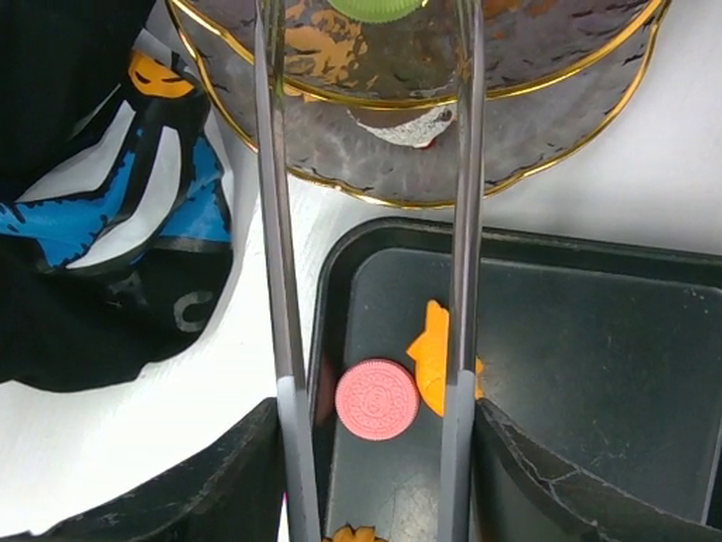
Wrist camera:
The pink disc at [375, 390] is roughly 4.5 cm across.
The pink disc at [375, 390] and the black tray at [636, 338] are 14.4 cm apart.
